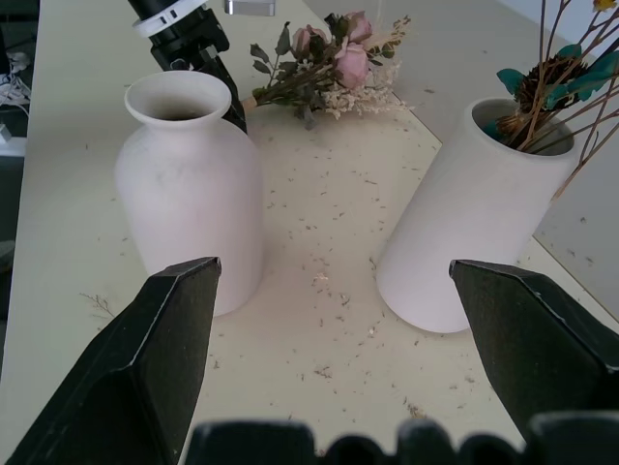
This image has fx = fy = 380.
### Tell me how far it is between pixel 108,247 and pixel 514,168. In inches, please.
10.5 in

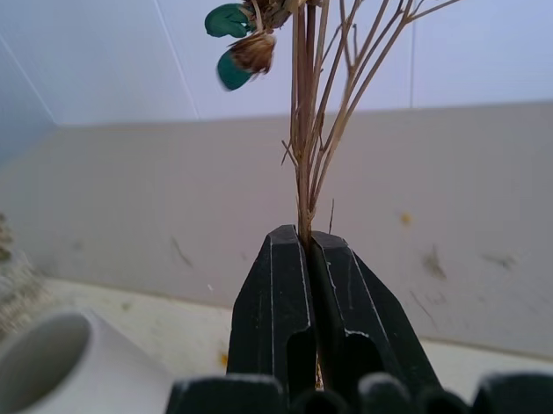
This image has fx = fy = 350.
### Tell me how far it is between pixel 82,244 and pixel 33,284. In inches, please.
2.6 in

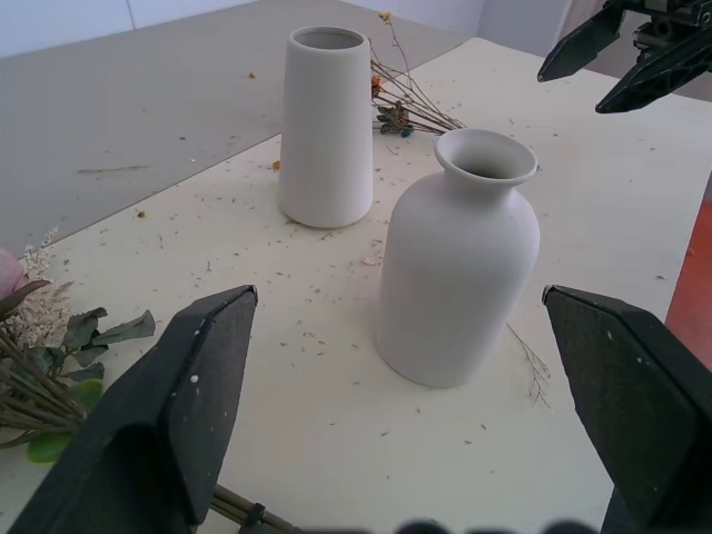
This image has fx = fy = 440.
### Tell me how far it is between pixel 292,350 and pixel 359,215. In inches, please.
5.3 in

